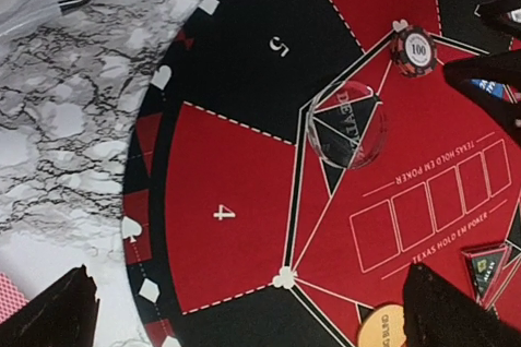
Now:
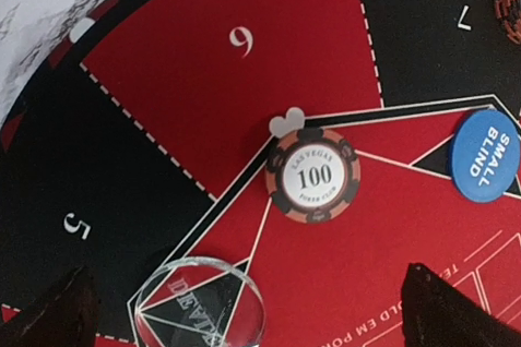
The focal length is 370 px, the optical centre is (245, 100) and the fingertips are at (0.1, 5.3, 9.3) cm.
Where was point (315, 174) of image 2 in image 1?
[419, 48]
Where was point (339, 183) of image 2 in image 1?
[428, 57]
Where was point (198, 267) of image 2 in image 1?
[356, 87]
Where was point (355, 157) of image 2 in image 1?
[435, 47]
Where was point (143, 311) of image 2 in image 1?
[315, 114]
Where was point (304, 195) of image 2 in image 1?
[413, 57]
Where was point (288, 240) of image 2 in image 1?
[398, 87]
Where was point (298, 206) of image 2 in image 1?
[411, 62]
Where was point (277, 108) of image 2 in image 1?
[396, 17]
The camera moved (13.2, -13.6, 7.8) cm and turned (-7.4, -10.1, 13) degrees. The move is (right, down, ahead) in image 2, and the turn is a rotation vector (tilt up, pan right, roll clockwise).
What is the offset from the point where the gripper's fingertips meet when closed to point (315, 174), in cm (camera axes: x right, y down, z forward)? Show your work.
In image 1: (419, 48)
Lens distortion: too large to triangulate
Depth ≈ 14.7 cm
Right of the camera ≈ 2.9 cm
Down from the camera ≈ 3.1 cm
Offset = (right, down, depth) − fingertips = (2.9, 3.1, 14.7) − (0.1, 5.3, 9.3) = (2.8, -2.2, 5.4) cm
If I closed now, would that point be between the fingertips? no
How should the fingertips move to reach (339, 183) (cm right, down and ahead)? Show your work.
In image 1: (428, 57)
Lens distortion: too large to triangulate
Depth ≈ 14.7 cm
Right of the camera ≈ 3.9 cm
Down from the camera ≈ 3.5 cm
Offset = (right, down, depth) − fingertips = (3.9, 3.5, 14.7) − (0.1, 5.3, 9.3) = (3.8, -1.8, 5.4) cm
If I closed now, would that point be between the fingertips? no
